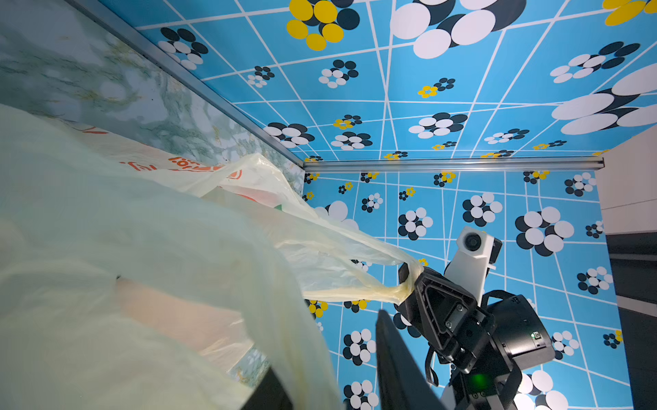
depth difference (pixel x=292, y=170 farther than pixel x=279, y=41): 428 millimeters
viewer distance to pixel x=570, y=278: 649 millimeters
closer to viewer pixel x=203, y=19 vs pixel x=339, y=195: Pixel x=203, y=19
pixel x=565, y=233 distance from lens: 673 millimeters
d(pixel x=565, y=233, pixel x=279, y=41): 882 millimeters
